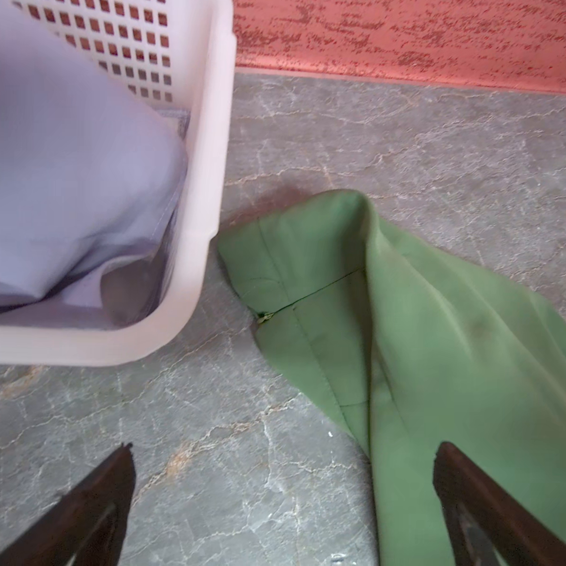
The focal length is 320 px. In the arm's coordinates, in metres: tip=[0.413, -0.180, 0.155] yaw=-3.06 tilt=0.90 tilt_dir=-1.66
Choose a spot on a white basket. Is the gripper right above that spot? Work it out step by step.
White basket: at (182, 40)
Where the gripper would land: (243, 443)
Gap right in the picture ≈ -0.067 m
Gap up in the picture ≈ 0.270 m
Picture right, in the arm's axes = (cos(yaw), sin(yaw)) = (cos(-3.06), sin(-3.06)) = (-0.997, -0.082)
Picture up, in the arm's axes = (-sin(yaw), cos(yaw)) = (0.082, -0.997)
Move = gap right · picture right + gap up · picture up = -0.067 · (-0.997, -0.082) + 0.270 · (0.082, -0.997) = (0.089, -0.264) m
Goal = tip + move = (0.413, -0.180) + (0.089, -0.264) = (0.502, -0.444) m
Distance to move = √(0.089² + (-0.264)²) = 0.279 m
Lined up (within 0.02 m)? 0.279 ≥ 0.02, so no
